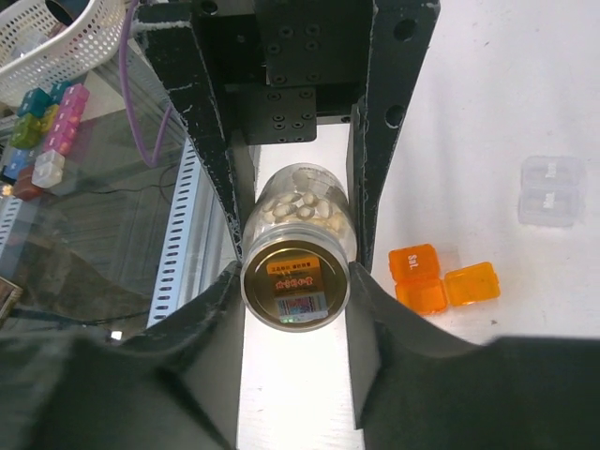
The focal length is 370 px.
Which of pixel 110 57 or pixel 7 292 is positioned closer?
pixel 7 292

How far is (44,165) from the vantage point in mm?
592

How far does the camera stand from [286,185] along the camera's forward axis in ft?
0.518

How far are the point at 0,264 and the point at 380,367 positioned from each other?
0.696 meters

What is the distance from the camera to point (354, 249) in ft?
0.524

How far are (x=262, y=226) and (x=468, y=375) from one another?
4.22 inches

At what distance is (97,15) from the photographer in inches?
25.31

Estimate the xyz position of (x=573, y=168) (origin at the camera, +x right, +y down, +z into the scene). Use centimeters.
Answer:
(22.3, -4.9, 29.6)

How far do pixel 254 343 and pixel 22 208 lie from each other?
51.4 cm

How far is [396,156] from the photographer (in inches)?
15.21

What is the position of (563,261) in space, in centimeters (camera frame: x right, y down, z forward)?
(21.2, 2.7, 29.2)

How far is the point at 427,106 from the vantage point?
1.302ft

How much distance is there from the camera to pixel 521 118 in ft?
1.156

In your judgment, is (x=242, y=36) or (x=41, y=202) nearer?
(x=242, y=36)

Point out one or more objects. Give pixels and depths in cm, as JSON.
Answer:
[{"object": "slotted metal rail", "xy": [183, 234], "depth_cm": 45.4}, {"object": "white basket", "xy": [56, 37], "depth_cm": 62.7}, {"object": "gold-faced cap", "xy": [294, 283], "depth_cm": 13.0}]

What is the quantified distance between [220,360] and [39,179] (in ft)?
2.135

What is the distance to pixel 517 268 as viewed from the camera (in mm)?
302

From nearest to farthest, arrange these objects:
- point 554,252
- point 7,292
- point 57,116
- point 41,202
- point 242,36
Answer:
point 242,36, point 554,252, point 7,292, point 41,202, point 57,116
